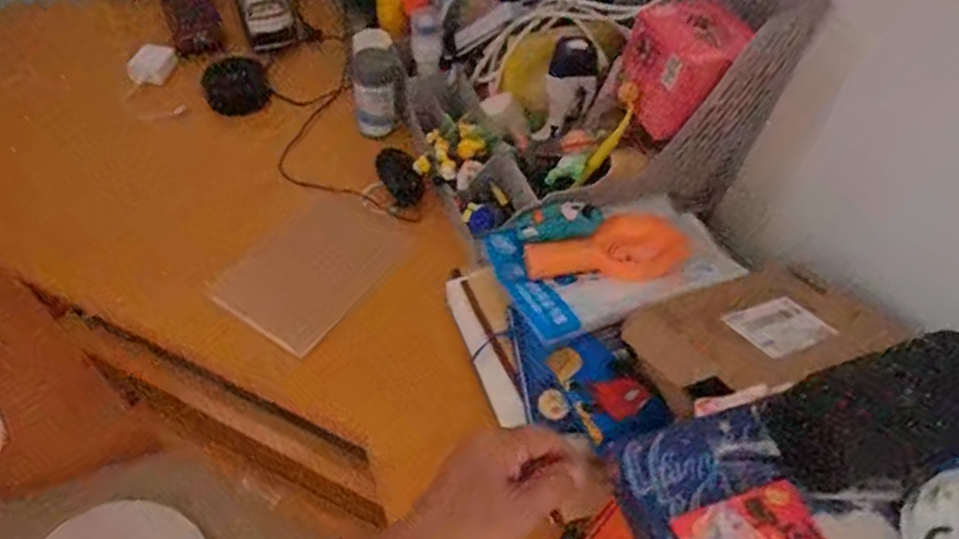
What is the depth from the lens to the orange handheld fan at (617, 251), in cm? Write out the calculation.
Opposite edges: (523, 246), (690, 245)
Real span parallel to the image plane: about 16.6 cm
Span in the image = sqrt((690 - 523)^2 + (246 - 245)^2) = 167 px
Focal length: about 660 px
Depth = focal length * real span / span in the image = 660 * 16.6 / 167 = 65.6 cm
